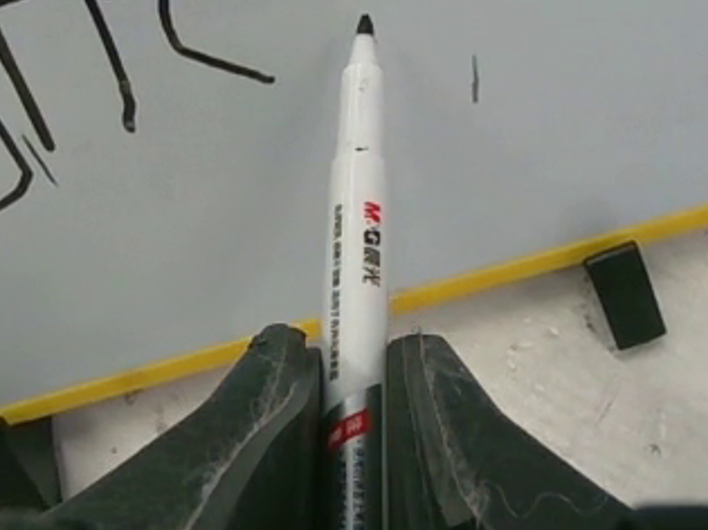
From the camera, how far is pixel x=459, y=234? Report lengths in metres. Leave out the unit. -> 0.229
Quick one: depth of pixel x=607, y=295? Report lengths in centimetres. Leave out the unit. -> 23.3
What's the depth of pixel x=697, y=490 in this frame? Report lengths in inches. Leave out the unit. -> 9.3
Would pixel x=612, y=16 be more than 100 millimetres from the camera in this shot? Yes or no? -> yes
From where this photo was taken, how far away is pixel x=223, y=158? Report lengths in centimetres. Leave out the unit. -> 21.0
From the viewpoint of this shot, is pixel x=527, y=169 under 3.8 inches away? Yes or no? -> no
